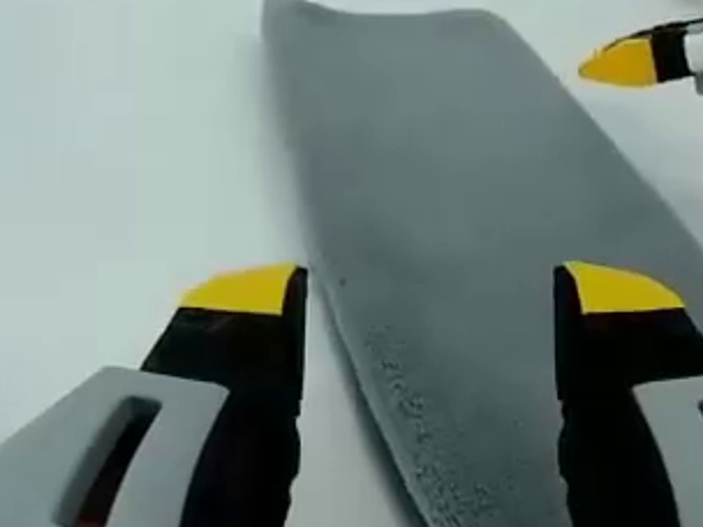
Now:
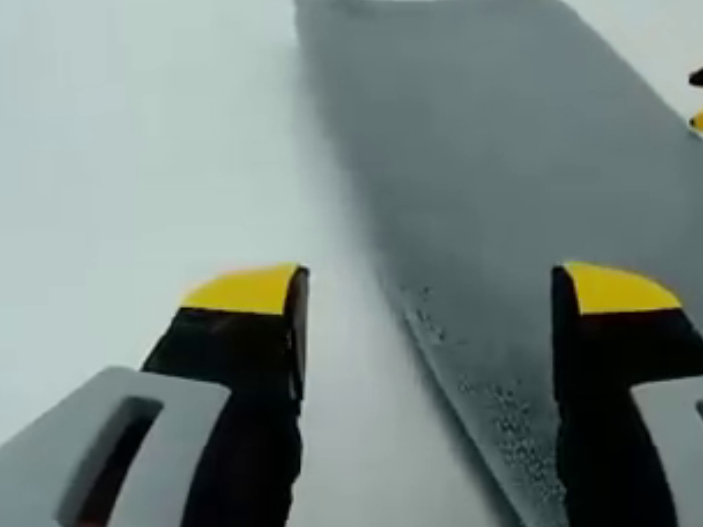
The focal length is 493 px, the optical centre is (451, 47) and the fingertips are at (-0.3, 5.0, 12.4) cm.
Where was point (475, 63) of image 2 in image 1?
[418, 70]
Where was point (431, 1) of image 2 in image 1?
[388, 15]
